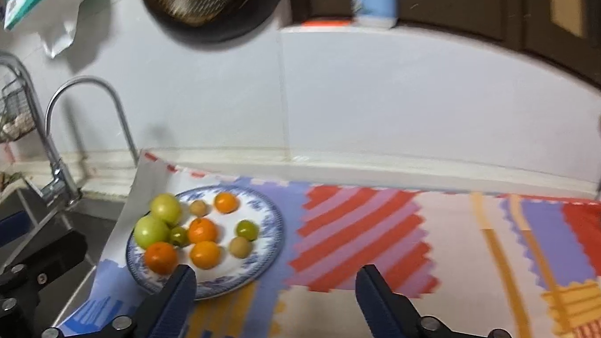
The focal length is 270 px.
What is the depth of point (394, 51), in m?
0.298
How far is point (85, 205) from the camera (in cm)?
48.9
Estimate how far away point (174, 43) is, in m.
0.354
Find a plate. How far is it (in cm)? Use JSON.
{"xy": [233, 273], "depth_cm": 29.9}
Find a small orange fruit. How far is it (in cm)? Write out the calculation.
Location: (201, 229)
Edge pixels: (188, 230), (217, 230)
Apparent size = 217 − 188 = 29 px
Physical size ≈ 3.7 cm
Depth = focal length × physical size / apparent size = 270 × 3.7 / 29 = 34.4 cm
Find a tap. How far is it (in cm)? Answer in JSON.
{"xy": [62, 189], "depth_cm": 46.5}
